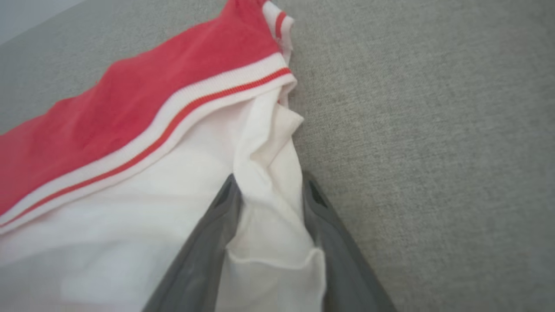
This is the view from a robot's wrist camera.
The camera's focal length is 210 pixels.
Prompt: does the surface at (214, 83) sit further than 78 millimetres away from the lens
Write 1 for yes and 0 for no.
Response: 1

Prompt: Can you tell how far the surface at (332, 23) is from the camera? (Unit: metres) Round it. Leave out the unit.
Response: 0.12

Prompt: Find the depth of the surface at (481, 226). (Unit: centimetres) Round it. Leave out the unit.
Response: 8

